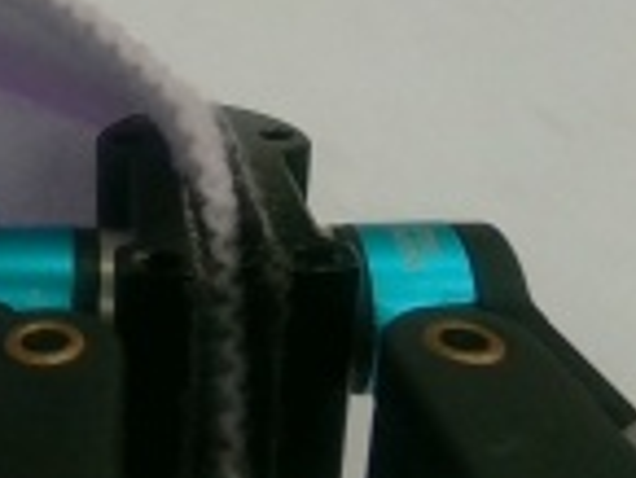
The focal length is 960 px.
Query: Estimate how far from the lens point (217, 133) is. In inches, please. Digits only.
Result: 3.9
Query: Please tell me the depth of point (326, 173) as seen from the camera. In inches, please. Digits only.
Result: 6.8
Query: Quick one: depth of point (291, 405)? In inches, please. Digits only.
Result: 3.4
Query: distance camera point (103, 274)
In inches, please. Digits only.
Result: 3.2
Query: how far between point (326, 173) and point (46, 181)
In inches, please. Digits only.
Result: 2.3
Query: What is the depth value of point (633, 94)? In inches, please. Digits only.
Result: 8.1
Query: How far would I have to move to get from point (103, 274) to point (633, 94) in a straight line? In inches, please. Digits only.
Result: 5.9
